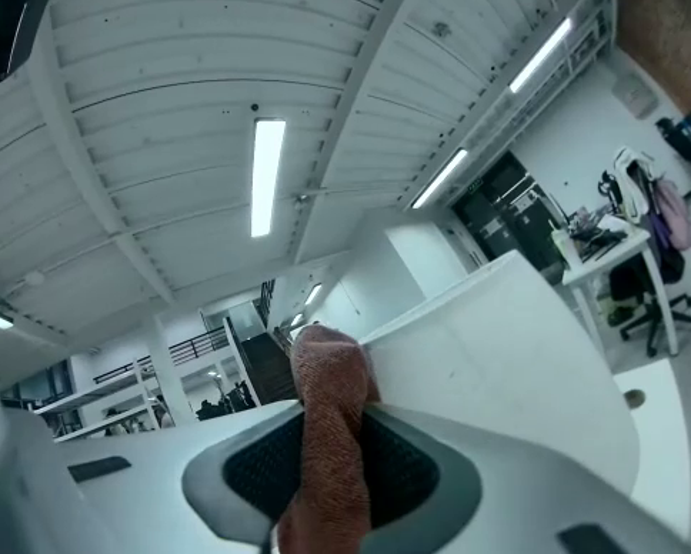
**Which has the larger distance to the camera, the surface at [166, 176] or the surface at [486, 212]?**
The surface at [486, 212]

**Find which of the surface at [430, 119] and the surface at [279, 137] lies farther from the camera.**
The surface at [430, 119]

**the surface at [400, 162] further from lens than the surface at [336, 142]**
Yes

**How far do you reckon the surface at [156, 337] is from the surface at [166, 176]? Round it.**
Around 222 cm

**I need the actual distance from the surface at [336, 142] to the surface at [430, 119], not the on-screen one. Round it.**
Around 144 cm

